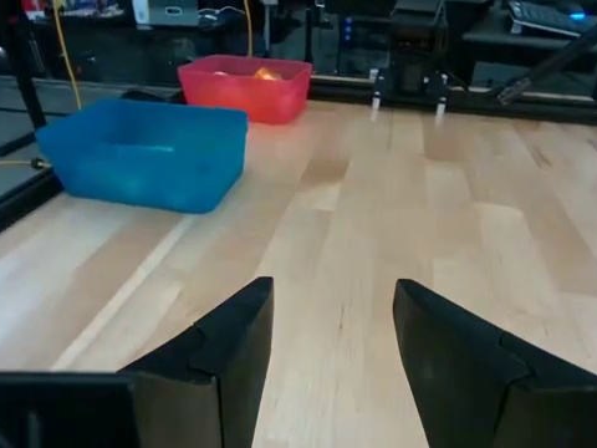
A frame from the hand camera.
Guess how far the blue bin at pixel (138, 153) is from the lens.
About 14.4 in.
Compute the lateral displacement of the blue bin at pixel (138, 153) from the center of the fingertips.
For the blue bin at pixel (138, 153): 6.2 in left.
